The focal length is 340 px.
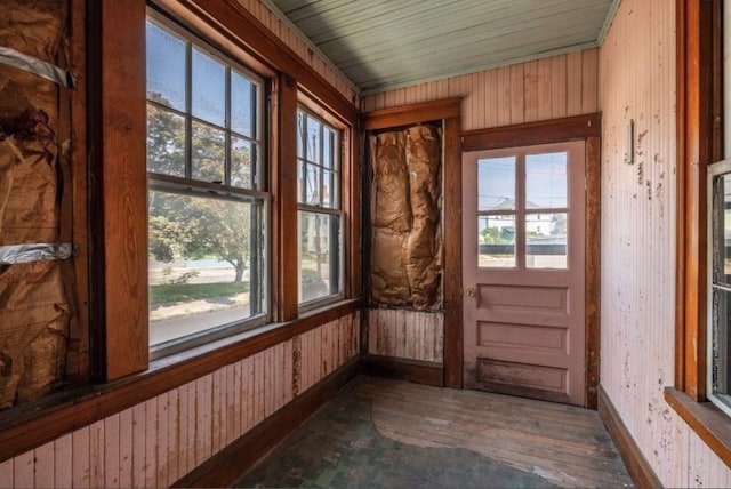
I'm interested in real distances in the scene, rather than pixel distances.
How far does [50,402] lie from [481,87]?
3333 millimetres

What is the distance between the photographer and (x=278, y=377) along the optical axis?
2.21 meters

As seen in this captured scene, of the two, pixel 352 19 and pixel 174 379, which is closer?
pixel 174 379

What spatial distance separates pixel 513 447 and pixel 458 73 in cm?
291

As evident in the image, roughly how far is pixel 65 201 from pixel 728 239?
2.38 metres

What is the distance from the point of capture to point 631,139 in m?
1.91

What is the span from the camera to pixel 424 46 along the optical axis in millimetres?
2611

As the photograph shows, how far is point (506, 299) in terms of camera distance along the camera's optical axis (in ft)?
9.45

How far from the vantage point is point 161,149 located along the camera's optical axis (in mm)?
1581

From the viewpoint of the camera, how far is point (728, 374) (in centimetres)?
121

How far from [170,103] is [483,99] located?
243 cm

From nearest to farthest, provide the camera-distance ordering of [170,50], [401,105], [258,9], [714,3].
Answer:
[714,3] → [170,50] → [258,9] → [401,105]

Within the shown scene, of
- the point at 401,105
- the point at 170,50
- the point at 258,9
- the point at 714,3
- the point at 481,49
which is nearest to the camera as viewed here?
the point at 714,3

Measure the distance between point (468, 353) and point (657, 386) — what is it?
1524 millimetres

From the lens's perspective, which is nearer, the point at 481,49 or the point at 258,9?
the point at 258,9

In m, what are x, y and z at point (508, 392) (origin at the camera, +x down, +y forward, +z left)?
(1.25, 2.87, -1.21)

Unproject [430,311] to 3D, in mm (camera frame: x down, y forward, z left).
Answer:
(621, 3160, -599)

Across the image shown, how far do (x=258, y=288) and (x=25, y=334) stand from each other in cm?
116

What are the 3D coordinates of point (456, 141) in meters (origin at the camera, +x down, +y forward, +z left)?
(-0.92, 3.02, -0.81)

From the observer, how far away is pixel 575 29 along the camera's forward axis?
95.9 inches

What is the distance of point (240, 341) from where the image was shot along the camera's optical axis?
6.17 feet

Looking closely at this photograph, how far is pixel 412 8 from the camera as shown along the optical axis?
86.0 inches
